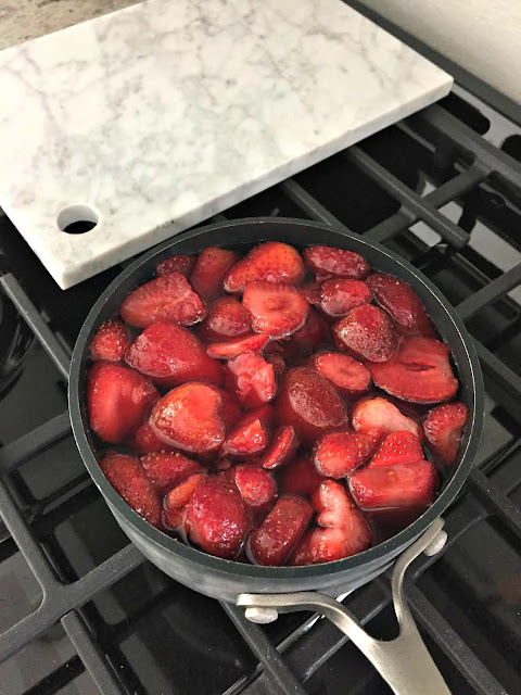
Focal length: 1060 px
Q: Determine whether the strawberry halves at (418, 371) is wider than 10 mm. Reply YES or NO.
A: YES
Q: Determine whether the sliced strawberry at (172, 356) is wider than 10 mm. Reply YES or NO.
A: YES
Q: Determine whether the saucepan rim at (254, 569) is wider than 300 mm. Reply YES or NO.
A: NO
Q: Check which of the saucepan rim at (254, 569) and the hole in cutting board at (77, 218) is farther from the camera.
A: hole in cutting board
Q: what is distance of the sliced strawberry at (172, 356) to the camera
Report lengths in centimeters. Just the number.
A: 50.0
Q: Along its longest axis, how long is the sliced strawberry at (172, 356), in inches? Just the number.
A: 1.7
